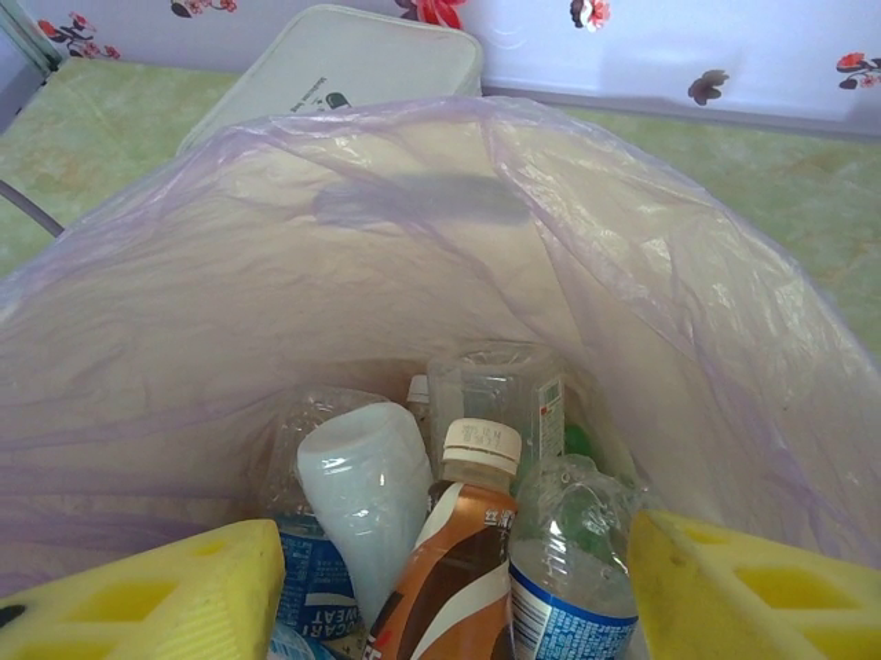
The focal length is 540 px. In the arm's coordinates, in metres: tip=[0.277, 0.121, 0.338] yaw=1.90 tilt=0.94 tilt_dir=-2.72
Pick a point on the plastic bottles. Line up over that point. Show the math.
Plastic bottles: pixel (463, 552)
Where the gripper would land: (495, 584)
Gap right in the picture ≈ -0.011 m
Gap up in the picture ≈ 0.011 m
Picture right, in the arm's axes = (cos(yaw), sin(yaw)) = (cos(1.90), sin(1.90)) = (-0.323, 0.946)
Picture up, in the arm's axes = (-sin(yaw), cos(yaw)) = (-0.946, -0.323)
Move = gap right * picture right + gap up * picture up = -0.011 * (-0.323, 0.946) + 0.011 * (-0.946, -0.323) = (-0.007, -0.014) m
Target = tip + move = (0.277, 0.121) + (-0.007, -0.014) = (0.270, 0.107) m
Length of the move = sqrt((-0.007)^2 + (-0.014)^2) = 0.016 m
Lined up already (within 0.02 m)? 0.016 < 0.02, so yes
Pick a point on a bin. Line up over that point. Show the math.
Bin: pixel (690, 316)
Where the gripper would land: (495, 584)
Gap right in the picture ≈ 0.070 m
Gap up in the picture ≈ 0.072 m
Picture right, in the arm's axes = (cos(yaw), sin(yaw)) = (cos(1.90), sin(1.90)) = (-0.323, 0.946)
Picture up, in the arm's axes = (-sin(yaw), cos(yaw)) = (-0.946, -0.323)
Move = gap right * picture right + gap up * picture up = 0.070 * (-0.323, 0.946) + 0.072 * (-0.946, -0.323) = (-0.091, 0.043) m
Target = tip + move = (0.277, 0.121) + (-0.091, 0.043) = (0.186, 0.164) m
Length of the move = sqrt((-0.091)^2 + 0.043^2) = 0.101 m
Lined up already (within 0.02 m)? 0.101 >= 0.02, so no
